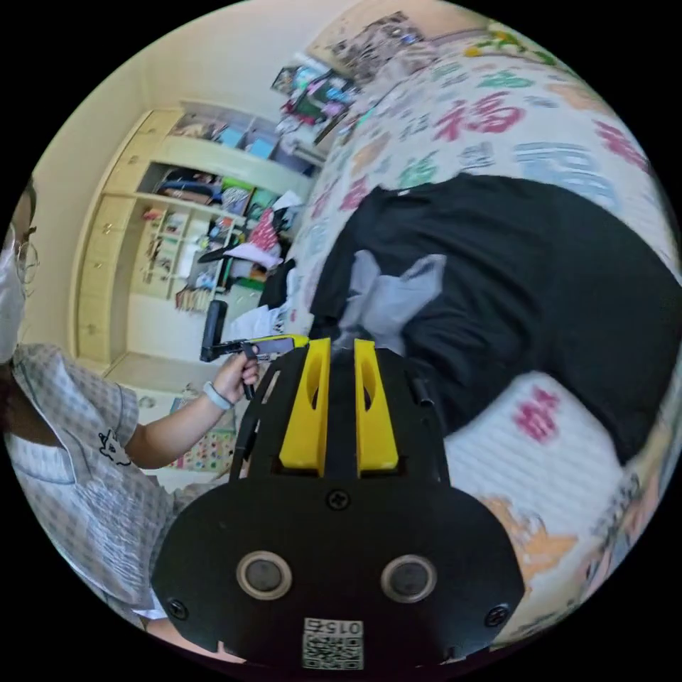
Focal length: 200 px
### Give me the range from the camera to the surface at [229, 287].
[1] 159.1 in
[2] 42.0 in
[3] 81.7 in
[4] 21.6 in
[3] 81.7 in

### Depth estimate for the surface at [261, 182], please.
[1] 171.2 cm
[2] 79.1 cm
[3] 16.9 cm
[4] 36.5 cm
[1] 171.2 cm

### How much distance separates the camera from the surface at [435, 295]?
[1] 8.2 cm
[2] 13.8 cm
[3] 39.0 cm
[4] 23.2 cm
[4] 23.2 cm

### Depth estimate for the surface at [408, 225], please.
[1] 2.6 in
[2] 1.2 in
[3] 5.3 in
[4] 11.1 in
[4] 11.1 in

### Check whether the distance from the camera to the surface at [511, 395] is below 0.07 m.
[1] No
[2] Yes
[1] No

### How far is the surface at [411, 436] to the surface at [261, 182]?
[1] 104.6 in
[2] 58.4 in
[1] 104.6 in

